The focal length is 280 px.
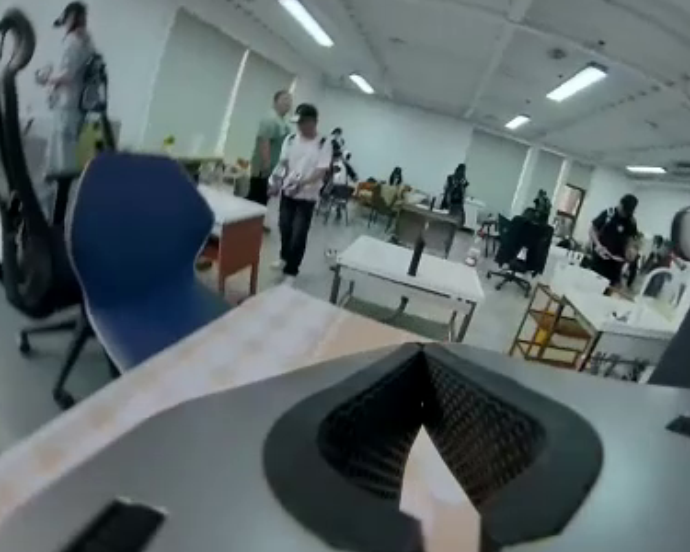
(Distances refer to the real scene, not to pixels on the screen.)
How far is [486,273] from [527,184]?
1.86 metres

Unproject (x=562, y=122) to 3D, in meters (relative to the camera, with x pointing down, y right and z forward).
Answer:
(-2.457, 3.561, 3.177)

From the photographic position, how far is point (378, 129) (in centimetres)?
444.3

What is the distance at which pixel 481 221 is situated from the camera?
4.22m

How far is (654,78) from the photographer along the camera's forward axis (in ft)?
3.41

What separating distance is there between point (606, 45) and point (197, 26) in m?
4.77

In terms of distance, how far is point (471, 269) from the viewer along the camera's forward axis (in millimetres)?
1409

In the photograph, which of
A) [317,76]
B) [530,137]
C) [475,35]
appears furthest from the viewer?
[317,76]

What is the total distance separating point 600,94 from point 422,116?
2.89 meters

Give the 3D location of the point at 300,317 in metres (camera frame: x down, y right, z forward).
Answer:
(0.078, -0.083, 0.541)

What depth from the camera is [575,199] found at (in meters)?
3.52

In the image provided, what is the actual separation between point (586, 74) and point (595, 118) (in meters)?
1.97

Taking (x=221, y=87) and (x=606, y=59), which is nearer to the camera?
(x=606, y=59)

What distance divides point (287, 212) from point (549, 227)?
270.2cm

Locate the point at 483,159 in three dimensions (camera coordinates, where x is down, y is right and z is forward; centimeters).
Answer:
(-192.9, 228.9, 395.4)

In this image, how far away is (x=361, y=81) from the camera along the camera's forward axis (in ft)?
13.50

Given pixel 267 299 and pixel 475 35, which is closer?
pixel 267 299

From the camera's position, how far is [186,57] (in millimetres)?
2864

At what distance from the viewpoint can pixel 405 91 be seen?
13.176ft

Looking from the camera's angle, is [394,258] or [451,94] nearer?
[394,258]

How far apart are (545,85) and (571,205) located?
2244mm

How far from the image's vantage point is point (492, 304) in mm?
2687

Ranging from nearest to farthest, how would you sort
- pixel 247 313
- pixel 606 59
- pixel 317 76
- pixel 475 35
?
pixel 247 313, pixel 606 59, pixel 475 35, pixel 317 76
